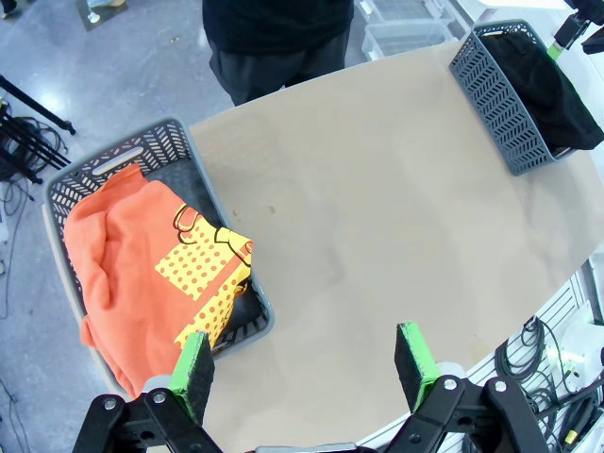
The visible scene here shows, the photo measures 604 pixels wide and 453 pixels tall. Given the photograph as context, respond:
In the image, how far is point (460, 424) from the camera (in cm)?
8.8

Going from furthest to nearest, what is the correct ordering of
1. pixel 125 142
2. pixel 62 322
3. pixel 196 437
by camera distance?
pixel 62 322 → pixel 125 142 → pixel 196 437

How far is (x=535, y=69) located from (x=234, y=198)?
2.030 feet

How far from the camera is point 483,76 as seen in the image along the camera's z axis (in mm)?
548

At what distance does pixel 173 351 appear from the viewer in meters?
0.303

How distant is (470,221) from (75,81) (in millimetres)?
1892

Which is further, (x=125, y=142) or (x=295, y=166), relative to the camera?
(x=295, y=166)

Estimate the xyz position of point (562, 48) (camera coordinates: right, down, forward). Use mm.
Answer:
(445, -305, 396)

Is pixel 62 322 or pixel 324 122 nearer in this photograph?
pixel 324 122

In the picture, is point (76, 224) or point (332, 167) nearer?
point (76, 224)

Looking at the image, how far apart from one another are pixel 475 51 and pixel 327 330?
0.574 meters

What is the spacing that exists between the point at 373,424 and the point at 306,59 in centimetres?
78.7

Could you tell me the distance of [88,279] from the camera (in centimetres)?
31.5

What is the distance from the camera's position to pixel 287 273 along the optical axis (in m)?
0.517

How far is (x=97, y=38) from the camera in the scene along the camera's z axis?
1477 mm

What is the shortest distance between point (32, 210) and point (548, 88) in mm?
1943

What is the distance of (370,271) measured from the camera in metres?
0.533

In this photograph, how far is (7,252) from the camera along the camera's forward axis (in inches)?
48.33

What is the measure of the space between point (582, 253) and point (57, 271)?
187.7 centimetres

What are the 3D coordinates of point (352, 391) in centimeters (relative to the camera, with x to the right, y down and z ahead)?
(8.2, 26.0, 49.8)

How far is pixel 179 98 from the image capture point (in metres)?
1.462

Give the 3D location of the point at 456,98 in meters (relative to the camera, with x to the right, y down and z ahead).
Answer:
(0.318, -0.265, 0.616)

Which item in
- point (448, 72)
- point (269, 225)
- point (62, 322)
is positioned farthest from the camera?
point (62, 322)
